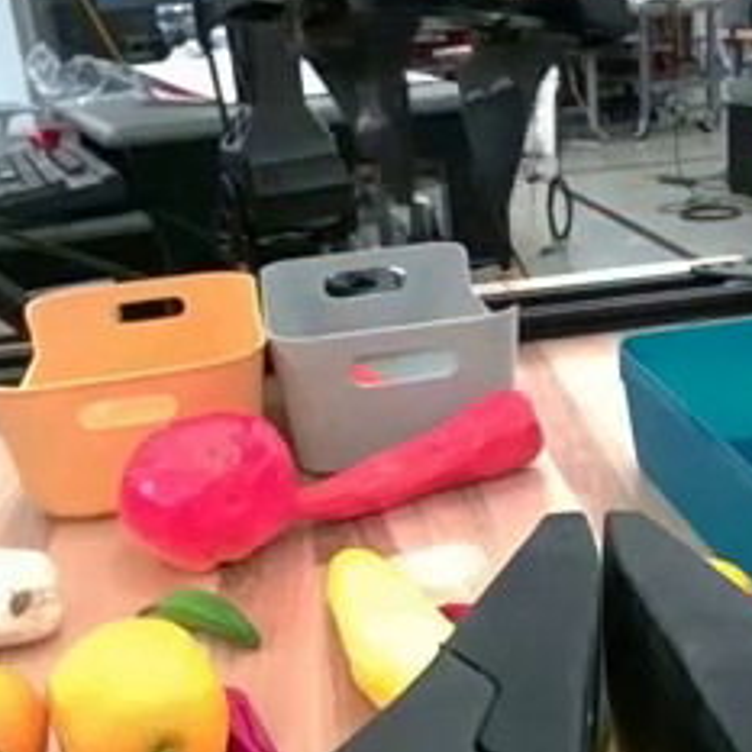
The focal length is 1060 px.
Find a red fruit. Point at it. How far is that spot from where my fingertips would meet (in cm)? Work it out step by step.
Where the fingertips would meet: at (603, 565), depth ≈ 10.9 cm
Red fruit: at (208, 488), depth ≈ 46.9 cm
Ahead = object depth - fingertip depth = 46.9 - 10.9 = 36.0 cm
Right of the fingertips ≈ -14.1 cm
Down from the fingertips ≈ 2.7 cm
Total distance = √(ahead² + right² + down²) = √(36.0² + (-14.1)² + 2.7²) = 38.8 cm
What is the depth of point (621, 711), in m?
0.091
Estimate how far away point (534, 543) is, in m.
0.097
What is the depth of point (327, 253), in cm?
74.0
